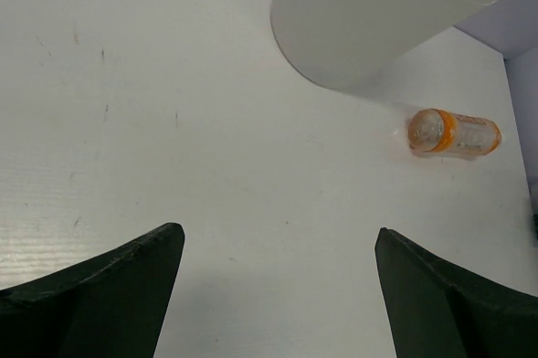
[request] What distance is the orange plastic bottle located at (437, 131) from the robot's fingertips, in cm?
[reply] about 43.9 centimeters
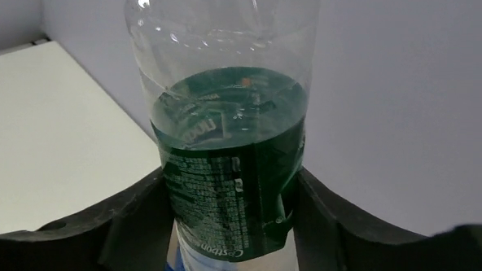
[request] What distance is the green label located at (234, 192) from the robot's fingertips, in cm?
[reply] about 3.8 centimeters
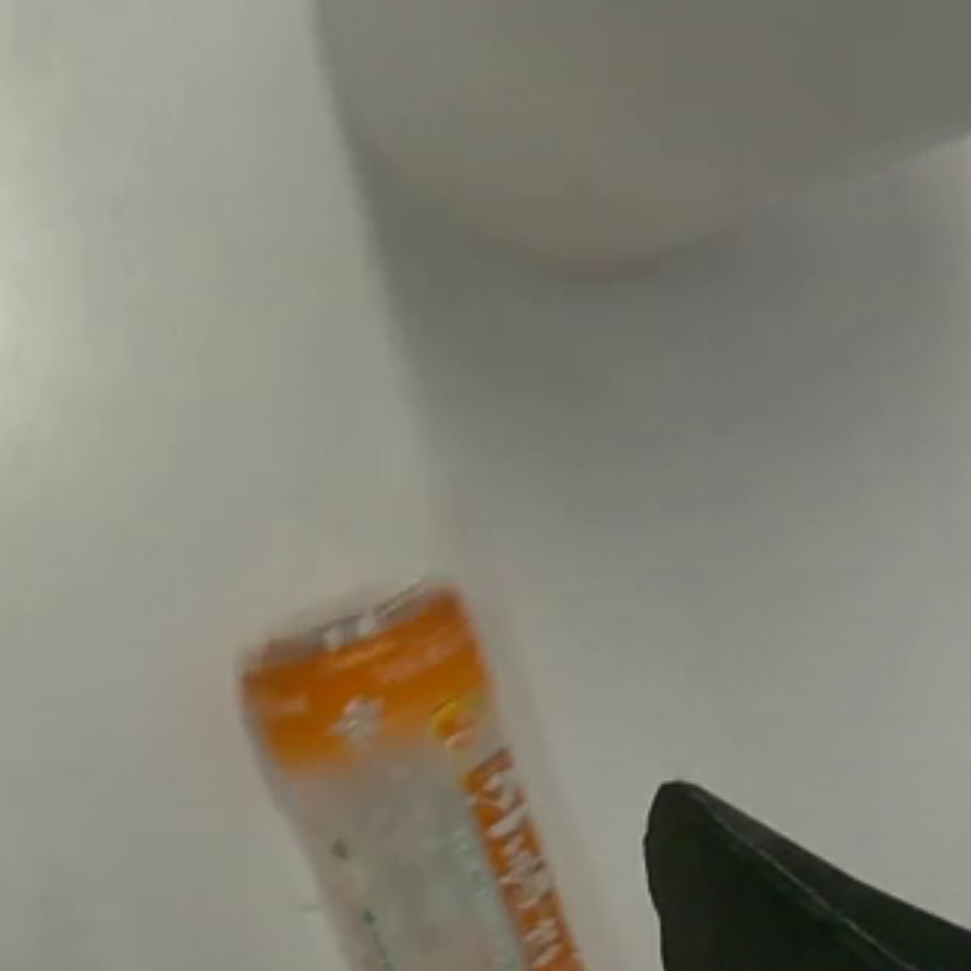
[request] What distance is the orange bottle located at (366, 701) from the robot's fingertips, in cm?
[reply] about 14.6 centimeters
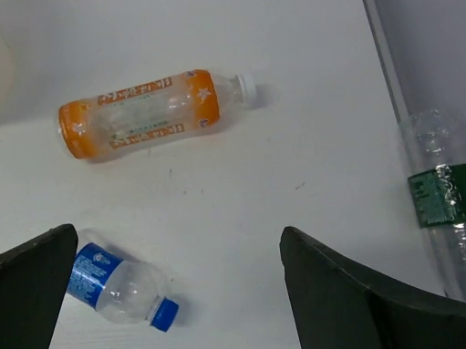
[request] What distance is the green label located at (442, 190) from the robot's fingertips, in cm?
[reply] about 31.0 centimeters
